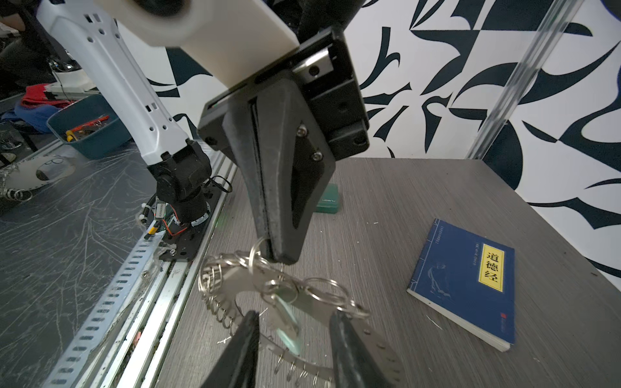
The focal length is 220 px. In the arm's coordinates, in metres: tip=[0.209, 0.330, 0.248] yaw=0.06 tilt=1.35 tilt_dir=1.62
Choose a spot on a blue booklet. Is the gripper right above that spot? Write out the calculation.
Blue booklet: pixel (462, 280)
Going straight down, the gripper lands: below the image
Offset right in the image ≈ 0.280 m
Offset up in the image ≈ 0.145 m
Image right, in the arm's axes = (cos(yaw), sin(yaw)) = (cos(0.06), sin(0.06)) = (0.998, 0.060)
Image up, in the arm's axes = (-sin(yaw), cos(yaw)) = (-0.060, 0.998)
Move = offset right × image right + offset up × image up = 0.280 × (0.998, 0.060) + 0.145 × (-0.060, 0.998) = (0.271, 0.162) m
New position = tip + move = (0.209, 0.330) + (0.271, 0.162) = (0.480, 0.492) m
Distance to move = √(0.271² + 0.162²) = 0.316 m
Lined up (within 0.02 m)? 0.316 ≥ 0.02, so no
